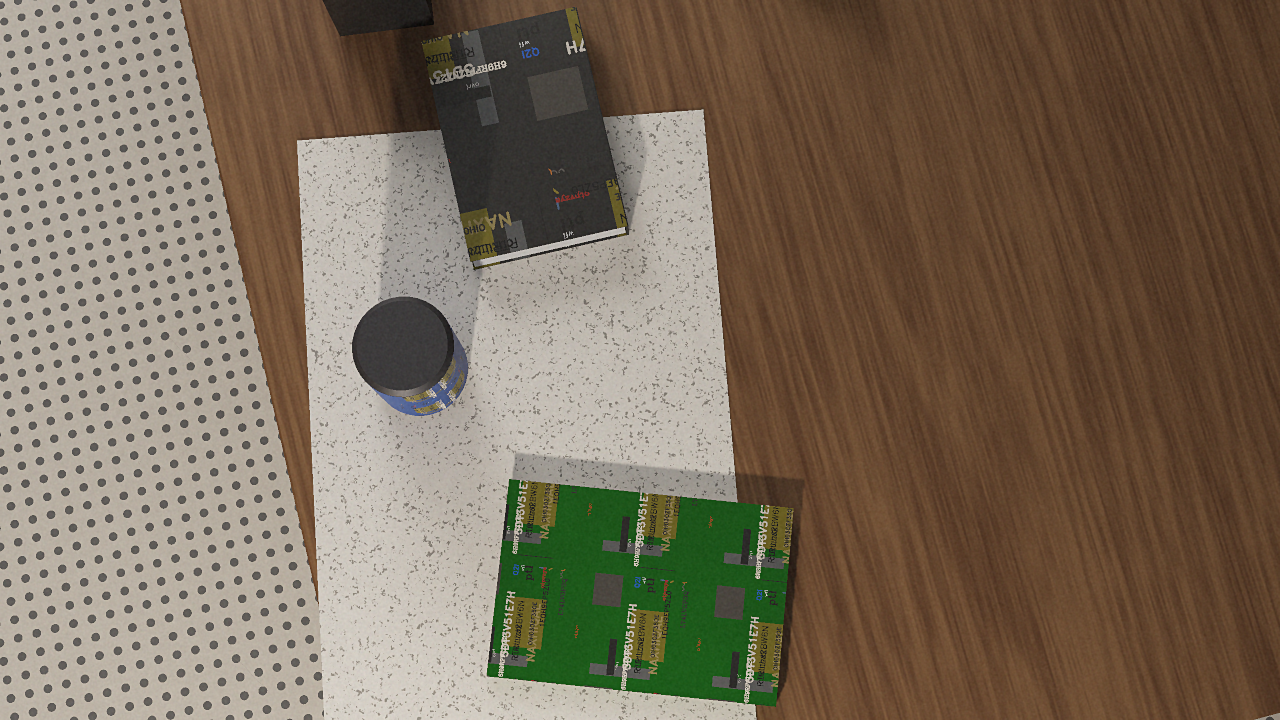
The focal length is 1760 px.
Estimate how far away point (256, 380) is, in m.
2.031
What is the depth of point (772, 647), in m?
1.333
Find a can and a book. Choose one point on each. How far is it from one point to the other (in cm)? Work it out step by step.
Can: pixel (410, 356), depth ≈ 127.2 cm
Book: pixel (525, 138), depth ≈ 138.2 cm
Offset across the image ≈ 18.7 cm
Depth offset = 138.2 − 127.2 = 11.0 cm
Total distance = √(offset across the image² + depth offset²) = √(18.7² + 11.0²) = 21.7 cm
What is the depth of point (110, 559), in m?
1.997
